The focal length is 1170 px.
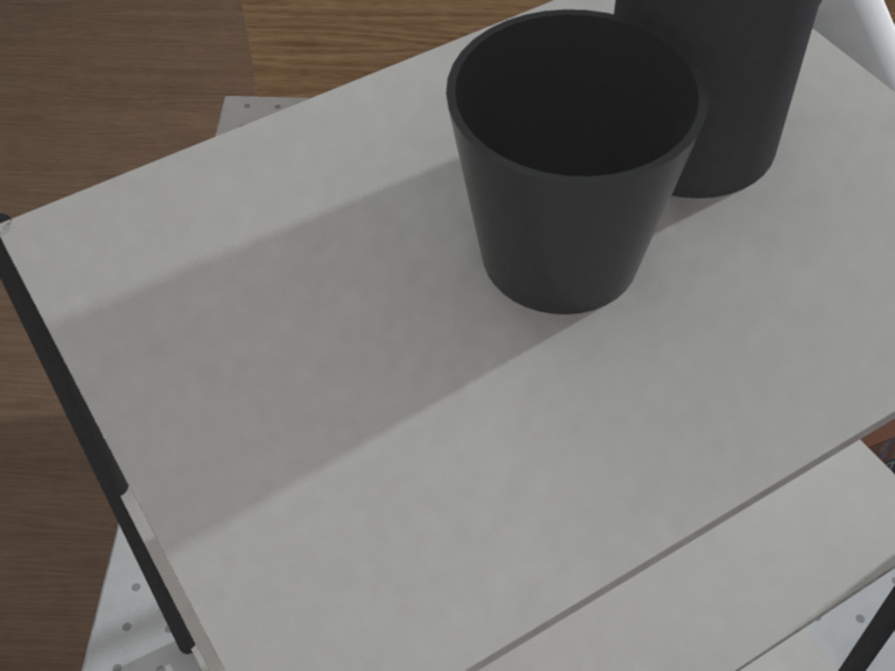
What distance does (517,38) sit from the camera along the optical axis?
1.337 ft

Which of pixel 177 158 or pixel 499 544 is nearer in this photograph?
pixel 499 544

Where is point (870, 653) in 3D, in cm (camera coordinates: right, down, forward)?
(25.5, 19.1, 70.6)

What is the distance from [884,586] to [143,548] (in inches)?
19.40

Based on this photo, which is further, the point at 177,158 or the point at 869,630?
the point at 869,630

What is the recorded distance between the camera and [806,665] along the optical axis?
29.97 inches

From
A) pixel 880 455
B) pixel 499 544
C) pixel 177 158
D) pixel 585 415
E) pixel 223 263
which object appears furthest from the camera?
pixel 880 455

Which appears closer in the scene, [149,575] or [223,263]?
[223,263]

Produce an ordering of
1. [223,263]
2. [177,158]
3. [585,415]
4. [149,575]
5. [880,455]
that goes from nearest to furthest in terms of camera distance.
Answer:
[585,415], [223,263], [177,158], [149,575], [880,455]

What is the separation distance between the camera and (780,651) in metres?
0.767

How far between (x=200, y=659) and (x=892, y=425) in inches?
19.35

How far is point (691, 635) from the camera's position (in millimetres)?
563

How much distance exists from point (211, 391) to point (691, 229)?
0.192 meters

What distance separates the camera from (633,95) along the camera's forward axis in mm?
417

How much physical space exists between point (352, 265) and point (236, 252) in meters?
0.045

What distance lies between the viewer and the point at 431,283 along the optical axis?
43.7cm

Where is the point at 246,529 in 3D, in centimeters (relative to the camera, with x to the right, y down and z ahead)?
(-6.4, 6.2, 37.5)

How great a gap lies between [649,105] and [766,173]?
0.269 feet

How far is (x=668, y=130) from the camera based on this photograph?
407mm

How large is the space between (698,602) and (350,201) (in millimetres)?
268

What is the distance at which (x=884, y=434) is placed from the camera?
79.8 cm

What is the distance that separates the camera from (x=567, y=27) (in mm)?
410

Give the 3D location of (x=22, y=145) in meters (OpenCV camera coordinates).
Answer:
(-0.775, -0.346, 2.136)
